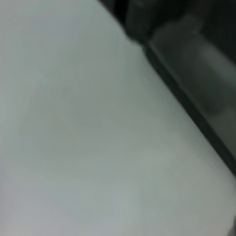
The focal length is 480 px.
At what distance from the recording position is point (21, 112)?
0.27 metres

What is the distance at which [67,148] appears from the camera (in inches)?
10.25

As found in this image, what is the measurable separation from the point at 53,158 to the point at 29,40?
2.82 inches

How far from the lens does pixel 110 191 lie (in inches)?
9.94

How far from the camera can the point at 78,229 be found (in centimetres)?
24.6

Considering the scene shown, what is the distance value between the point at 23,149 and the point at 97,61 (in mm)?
64

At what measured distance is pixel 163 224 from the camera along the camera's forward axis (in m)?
0.25

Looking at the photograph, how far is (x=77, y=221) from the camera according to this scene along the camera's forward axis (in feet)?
0.81

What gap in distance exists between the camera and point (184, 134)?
10.31 inches

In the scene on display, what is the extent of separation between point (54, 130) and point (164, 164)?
62mm

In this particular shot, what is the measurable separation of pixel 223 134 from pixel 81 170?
7.8 cm

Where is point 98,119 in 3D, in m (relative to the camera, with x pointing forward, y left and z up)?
(0.265, 0.011, -0.001)

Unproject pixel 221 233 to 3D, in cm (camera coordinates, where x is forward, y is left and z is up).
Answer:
(24.4, -5.2, -5.9)

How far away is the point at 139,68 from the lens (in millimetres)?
274

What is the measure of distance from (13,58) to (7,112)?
0.03 meters

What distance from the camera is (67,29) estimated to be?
28.3cm

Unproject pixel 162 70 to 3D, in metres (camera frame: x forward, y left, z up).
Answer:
(0.271, -0.025, 0.027)

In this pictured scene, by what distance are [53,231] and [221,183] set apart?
9.0cm
